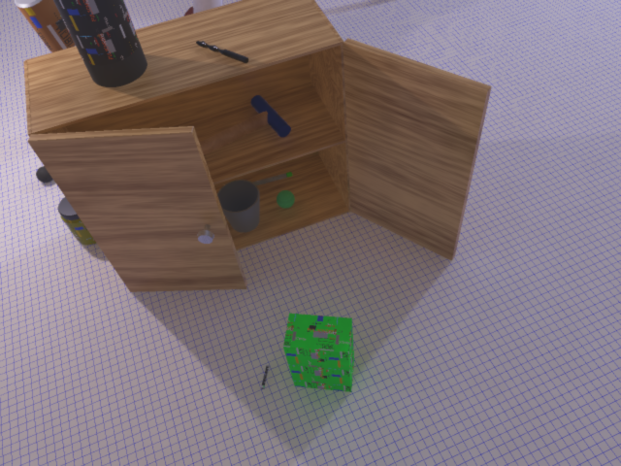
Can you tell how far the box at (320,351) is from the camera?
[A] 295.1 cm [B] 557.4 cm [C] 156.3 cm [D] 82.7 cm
D
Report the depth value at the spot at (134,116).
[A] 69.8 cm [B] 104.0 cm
B
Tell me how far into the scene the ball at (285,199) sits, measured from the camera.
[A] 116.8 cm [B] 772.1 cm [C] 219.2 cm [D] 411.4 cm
A
